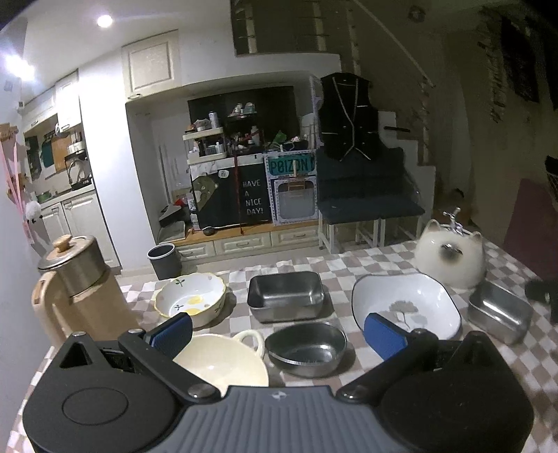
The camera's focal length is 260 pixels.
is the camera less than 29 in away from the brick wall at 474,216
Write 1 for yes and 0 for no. I don't see a brick wall.
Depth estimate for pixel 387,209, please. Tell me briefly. About 72.9 in.
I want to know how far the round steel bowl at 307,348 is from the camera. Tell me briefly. Close to 15.5 in.
